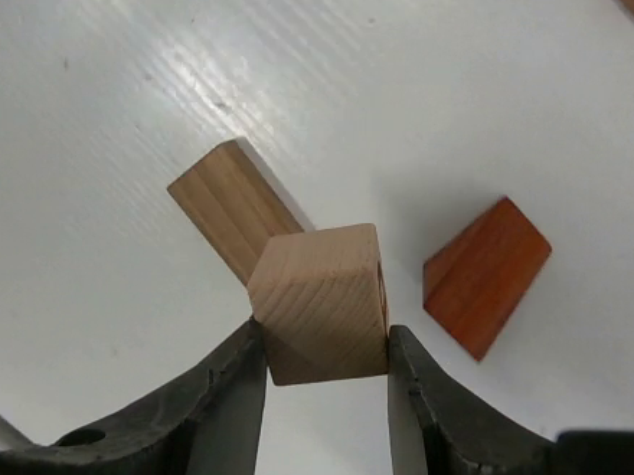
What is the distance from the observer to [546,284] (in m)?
0.219

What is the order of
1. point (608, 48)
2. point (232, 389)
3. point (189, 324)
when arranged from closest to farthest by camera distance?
point (232, 389) < point (608, 48) < point (189, 324)

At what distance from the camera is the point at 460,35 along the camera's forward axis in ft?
0.658

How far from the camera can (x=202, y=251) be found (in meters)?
0.241

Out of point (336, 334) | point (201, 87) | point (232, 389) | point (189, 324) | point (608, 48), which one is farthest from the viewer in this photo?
point (189, 324)

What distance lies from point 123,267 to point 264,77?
10.3cm

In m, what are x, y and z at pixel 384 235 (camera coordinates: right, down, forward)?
(0.027, -0.001, 0.226)

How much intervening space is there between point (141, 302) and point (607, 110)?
20.3cm

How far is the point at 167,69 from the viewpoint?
22.3cm

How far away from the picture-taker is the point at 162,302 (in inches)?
9.90

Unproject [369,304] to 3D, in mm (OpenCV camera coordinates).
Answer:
(12, 16, 131)

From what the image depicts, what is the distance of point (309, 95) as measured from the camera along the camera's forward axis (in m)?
0.216

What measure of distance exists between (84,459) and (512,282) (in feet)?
0.560

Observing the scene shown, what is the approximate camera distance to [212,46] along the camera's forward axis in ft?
0.713

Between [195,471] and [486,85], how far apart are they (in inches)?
6.74

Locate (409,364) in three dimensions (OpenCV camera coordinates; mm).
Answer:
(18, 25, 109)

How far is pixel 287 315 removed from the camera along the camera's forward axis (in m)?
0.135

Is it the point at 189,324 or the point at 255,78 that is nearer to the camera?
the point at 255,78

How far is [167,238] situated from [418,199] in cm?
10.6

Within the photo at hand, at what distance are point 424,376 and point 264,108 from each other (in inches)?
5.72

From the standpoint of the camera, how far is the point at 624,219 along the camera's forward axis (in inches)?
8.16

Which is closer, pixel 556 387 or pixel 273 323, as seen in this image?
pixel 273 323
